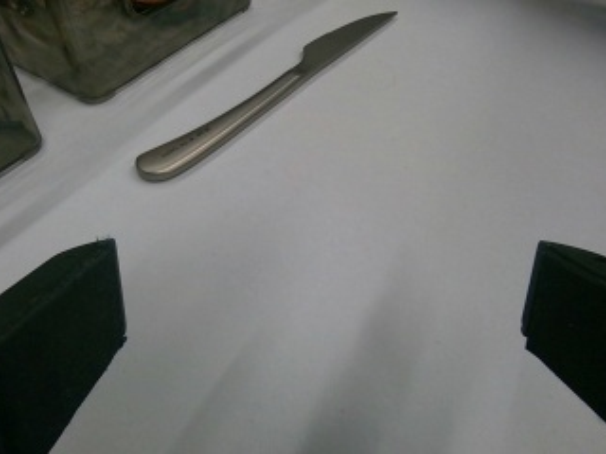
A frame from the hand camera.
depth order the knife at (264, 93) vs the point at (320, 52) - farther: point at (320, 52)
